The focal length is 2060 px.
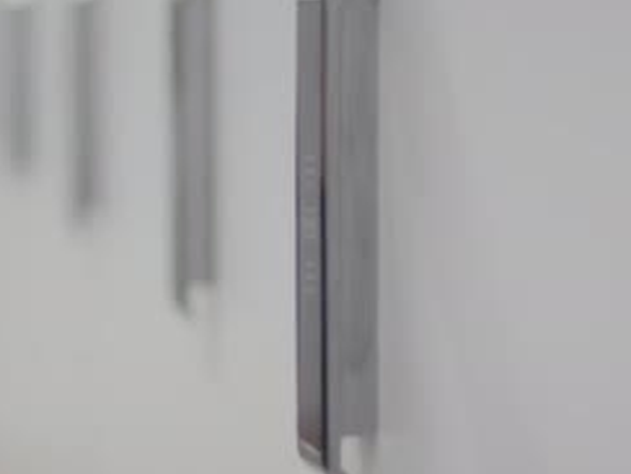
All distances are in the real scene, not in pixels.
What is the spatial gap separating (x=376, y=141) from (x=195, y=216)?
0.43 metres

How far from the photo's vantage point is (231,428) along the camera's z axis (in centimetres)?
132

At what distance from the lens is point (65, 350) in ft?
6.97

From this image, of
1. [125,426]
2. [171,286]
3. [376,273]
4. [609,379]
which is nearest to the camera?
[609,379]

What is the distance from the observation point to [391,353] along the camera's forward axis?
930 millimetres

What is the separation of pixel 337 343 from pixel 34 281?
1554 millimetres

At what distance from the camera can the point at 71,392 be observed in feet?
6.88

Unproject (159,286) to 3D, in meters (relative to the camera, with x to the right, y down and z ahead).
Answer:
(-0.12, 0.04, 1.57)

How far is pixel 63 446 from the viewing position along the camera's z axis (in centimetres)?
213

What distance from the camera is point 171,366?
1524 mm

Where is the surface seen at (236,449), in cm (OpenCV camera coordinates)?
(-5, 13, 131)

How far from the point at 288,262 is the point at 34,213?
1.31 meters

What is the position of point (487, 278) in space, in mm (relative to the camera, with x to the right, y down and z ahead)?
(71, 17, 844)

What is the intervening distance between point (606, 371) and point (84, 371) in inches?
50.0

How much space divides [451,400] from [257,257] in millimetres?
368

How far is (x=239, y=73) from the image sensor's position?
49.0 inches

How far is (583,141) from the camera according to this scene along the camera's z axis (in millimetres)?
775

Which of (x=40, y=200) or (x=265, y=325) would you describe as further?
(x=40, y=200)

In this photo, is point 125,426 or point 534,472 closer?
point 534,472

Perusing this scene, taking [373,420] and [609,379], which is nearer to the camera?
[609,379]

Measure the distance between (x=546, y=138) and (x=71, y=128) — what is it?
4.21 feet

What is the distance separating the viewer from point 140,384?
166 cm

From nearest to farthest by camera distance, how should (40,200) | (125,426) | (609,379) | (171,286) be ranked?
(609,379)
(171,286)
(125,426)
(40,200)
